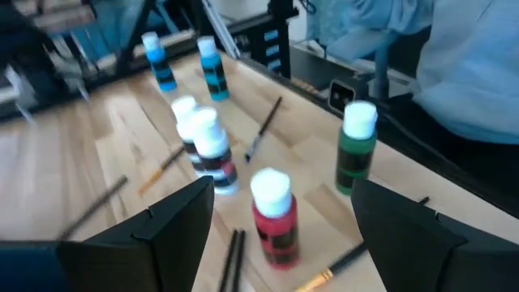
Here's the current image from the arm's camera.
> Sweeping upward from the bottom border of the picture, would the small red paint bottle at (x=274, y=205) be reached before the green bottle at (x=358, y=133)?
yes
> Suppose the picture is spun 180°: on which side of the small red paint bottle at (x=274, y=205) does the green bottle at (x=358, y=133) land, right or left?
left
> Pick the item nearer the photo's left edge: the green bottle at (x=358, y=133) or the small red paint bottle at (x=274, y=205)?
the small red paint bottle
